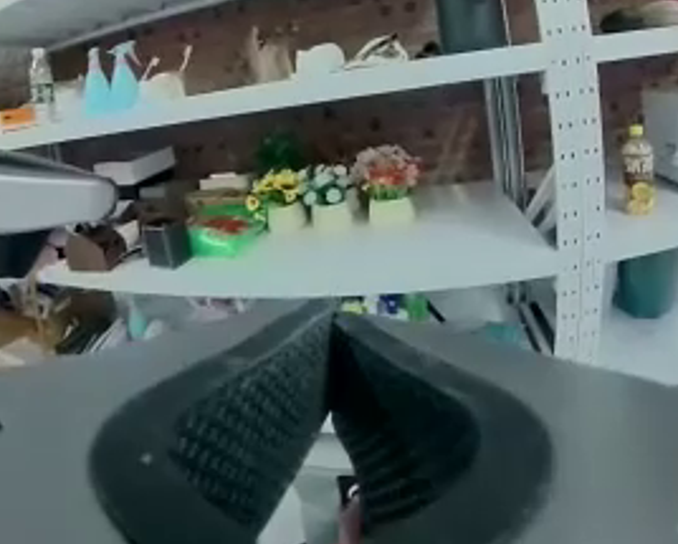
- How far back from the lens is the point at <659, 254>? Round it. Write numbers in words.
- ninety-three centimetres
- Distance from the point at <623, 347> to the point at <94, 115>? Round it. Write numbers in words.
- one hundred fifty-five centimetres
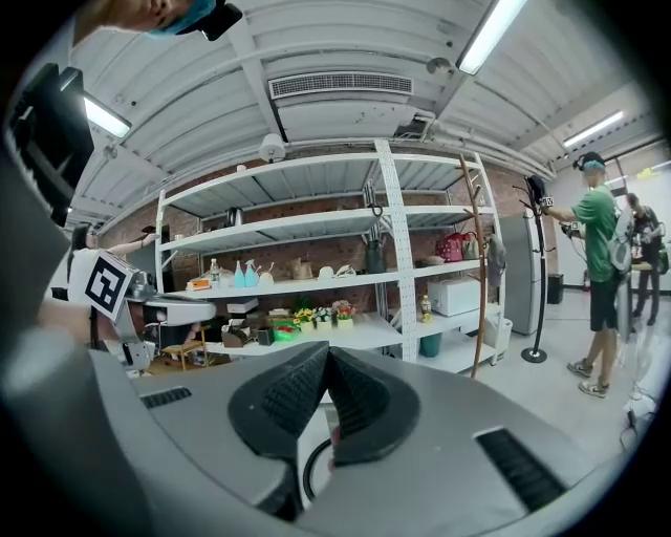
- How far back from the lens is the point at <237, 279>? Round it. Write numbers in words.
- one hundred three centimetres
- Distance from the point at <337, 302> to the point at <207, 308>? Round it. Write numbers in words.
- one hundred nineteen centimetres
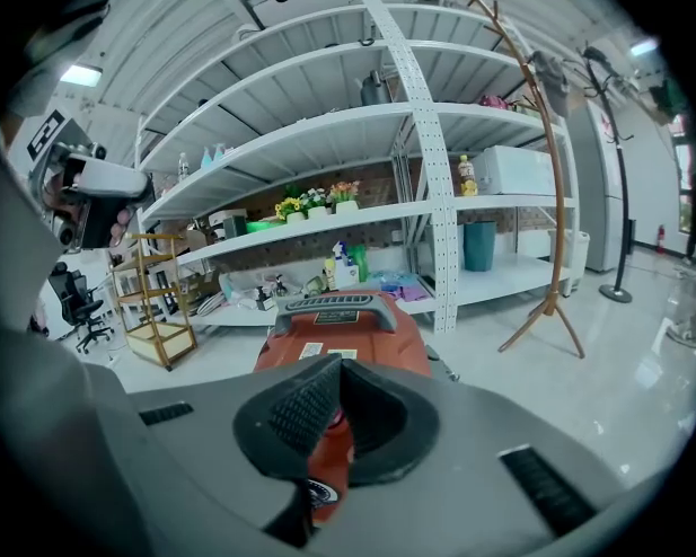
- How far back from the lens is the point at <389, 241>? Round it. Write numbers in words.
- one hundred thirty centimetres
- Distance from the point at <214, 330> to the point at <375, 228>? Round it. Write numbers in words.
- one hundred fifty centimetres
